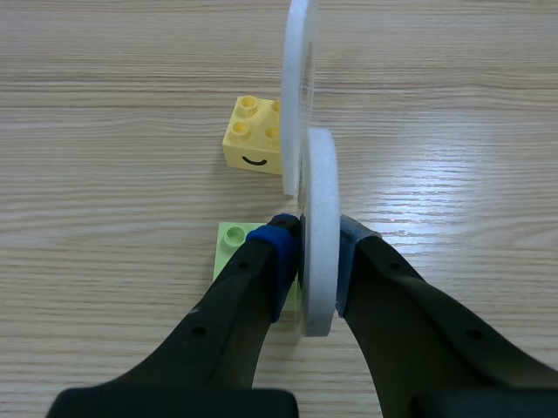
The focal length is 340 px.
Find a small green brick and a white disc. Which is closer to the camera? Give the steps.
Small green brick: at (231, 235), depth ~ 15.8 cm
White disc: at (318, 195), depth ~ 11.3 cm
Comparison: 11.3 < 15.8
Closer to the camera: white disc
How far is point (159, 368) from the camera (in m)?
0.072
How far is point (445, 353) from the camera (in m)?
0.080
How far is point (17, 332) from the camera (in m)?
0.154
